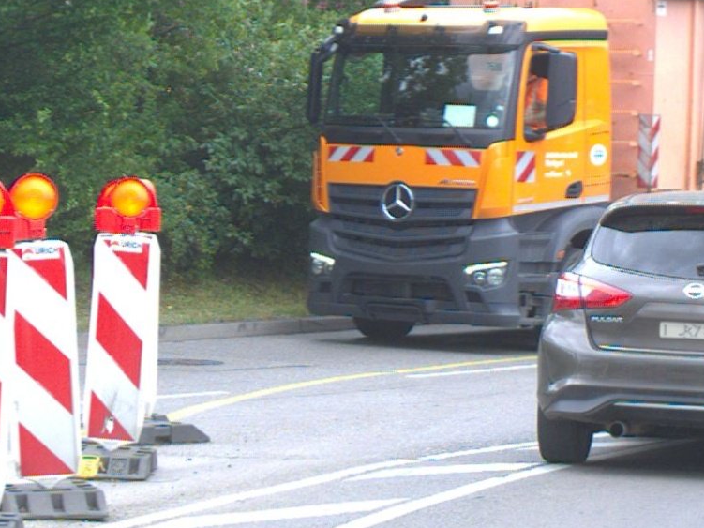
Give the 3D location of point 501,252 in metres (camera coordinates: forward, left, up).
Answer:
(30.04, -1.40, 0.11)

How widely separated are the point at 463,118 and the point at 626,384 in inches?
554

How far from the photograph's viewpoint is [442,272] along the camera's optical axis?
30.2 metres

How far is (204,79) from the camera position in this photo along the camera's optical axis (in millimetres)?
36272

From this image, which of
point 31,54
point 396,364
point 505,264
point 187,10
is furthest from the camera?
point 187,10

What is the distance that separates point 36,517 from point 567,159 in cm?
1749

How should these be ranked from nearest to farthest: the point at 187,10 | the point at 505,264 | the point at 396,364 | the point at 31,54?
the point at 396,364 → the point at 505,264 → the point at 31,54 → the point at 187,10

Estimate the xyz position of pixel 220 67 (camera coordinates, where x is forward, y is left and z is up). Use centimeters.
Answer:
(3372, 138, 205)

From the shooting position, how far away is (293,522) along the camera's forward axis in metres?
13.9

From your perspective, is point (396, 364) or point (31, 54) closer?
point (396, 364)

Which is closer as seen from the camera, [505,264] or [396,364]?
[396,364]

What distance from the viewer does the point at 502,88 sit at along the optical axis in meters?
31.9

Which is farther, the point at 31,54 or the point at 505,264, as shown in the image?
the point at 31,54

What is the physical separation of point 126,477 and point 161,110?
2040cm

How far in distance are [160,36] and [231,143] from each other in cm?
160

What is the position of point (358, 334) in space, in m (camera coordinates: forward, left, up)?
(31.29, -0.06, -0.68)

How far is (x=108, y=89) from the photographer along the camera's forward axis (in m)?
32.4

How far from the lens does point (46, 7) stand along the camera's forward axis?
31388 mm

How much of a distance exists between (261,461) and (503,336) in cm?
1484

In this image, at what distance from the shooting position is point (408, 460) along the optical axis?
16.9 meters

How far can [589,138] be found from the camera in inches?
1189

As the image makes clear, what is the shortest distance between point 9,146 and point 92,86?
60.9 inches

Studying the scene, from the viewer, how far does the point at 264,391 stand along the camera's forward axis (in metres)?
22.8
